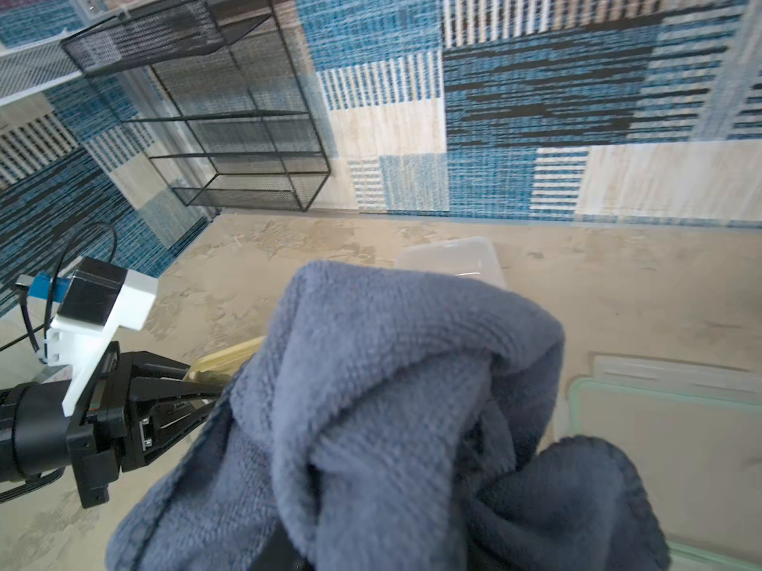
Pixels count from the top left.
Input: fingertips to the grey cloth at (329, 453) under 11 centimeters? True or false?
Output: True.
